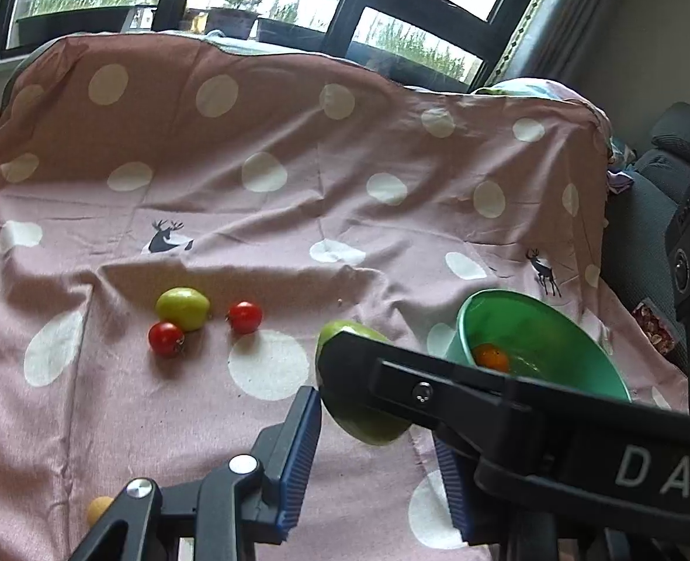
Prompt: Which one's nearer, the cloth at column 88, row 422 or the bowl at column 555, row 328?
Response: The nearer one is the cloth.

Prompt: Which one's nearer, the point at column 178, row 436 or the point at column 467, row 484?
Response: The nearer one is the point at column 467, row 484.

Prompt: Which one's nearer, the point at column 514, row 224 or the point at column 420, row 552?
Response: The nearer one is the point at column 420, row 552.

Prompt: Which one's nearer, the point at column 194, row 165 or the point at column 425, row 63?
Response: The nearer one is the point at column 194, row 165.

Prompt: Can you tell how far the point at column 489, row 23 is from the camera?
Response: Its depth is about 107.5 cm.

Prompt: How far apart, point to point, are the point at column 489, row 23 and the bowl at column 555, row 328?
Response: It comes to 135.2 cm.

